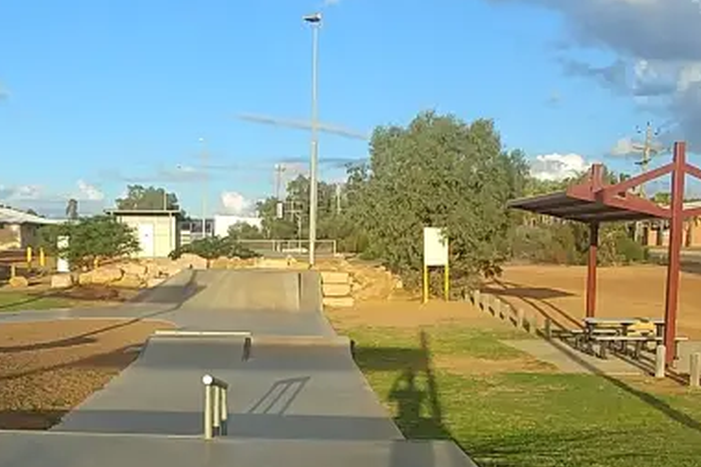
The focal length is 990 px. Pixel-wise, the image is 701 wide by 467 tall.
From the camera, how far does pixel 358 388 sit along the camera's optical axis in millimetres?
13354

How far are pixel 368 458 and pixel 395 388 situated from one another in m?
5.94

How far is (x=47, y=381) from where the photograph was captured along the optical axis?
1353cm

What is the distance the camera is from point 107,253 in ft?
165

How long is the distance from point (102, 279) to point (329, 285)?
991 centimetres

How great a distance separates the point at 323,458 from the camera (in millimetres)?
8306

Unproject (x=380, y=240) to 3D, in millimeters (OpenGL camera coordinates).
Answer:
(1123, -329, -37187)

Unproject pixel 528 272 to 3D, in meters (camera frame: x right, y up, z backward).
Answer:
(10.25, -2.32, -57.39)

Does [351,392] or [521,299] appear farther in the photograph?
[521,299]

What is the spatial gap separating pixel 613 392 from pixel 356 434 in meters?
5.78

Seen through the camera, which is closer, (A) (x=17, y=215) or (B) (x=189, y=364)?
(B) (x=189, y=364)

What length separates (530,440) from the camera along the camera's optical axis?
409 inches

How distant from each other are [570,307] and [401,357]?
1568 cm

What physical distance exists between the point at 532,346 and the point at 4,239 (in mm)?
51080

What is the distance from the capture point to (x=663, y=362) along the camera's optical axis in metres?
16.3

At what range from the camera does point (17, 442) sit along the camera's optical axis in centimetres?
854

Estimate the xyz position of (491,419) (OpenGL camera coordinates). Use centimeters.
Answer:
(169, -224, -1174)

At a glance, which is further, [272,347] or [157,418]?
[272,347]

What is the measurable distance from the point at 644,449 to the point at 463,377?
6.17 meters

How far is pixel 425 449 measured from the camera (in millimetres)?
8904

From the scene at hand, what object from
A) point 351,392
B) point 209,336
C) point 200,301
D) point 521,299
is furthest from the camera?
point 521,299

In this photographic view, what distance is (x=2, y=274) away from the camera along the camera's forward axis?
40389mm

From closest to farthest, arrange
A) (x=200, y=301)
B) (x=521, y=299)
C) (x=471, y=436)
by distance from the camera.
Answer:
(x=471, y=436) → (x=200, y=301) → (x=521, y=299)
